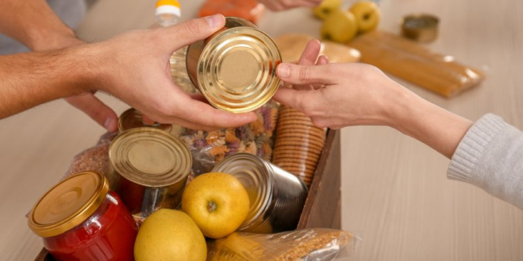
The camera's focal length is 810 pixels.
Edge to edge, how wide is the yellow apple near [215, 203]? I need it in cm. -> 6.7 centimetres
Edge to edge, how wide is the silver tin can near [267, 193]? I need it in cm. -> 8.1 centimetres
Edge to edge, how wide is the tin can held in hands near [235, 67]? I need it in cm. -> 9.1 centimetres
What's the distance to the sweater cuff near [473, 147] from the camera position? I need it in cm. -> 83.1 centimetres
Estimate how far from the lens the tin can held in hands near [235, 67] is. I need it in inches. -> 32.0 inches
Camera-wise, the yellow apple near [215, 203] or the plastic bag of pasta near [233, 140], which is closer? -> the yellow apple
